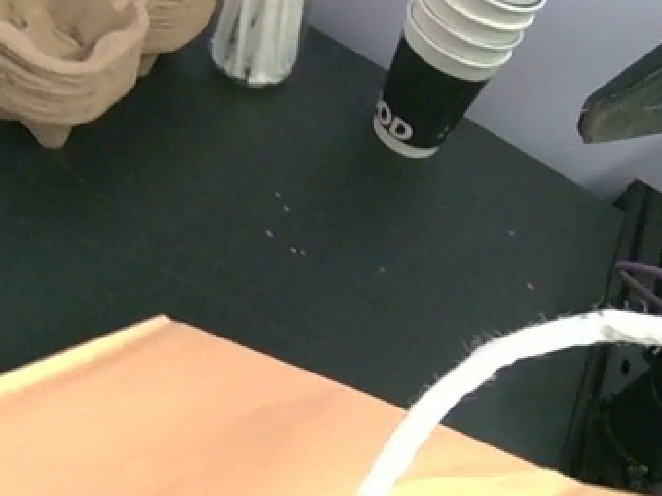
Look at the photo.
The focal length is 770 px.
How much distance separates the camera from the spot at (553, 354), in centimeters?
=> About 56.2 centimeters.
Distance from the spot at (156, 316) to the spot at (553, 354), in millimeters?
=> About 290 millimeters.
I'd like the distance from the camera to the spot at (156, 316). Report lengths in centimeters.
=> About 47.2 centimeters.
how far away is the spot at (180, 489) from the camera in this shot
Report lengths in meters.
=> About 0.372 meters.
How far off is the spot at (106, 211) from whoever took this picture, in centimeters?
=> About 51.2 centimeters.
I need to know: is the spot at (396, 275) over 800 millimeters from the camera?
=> No.
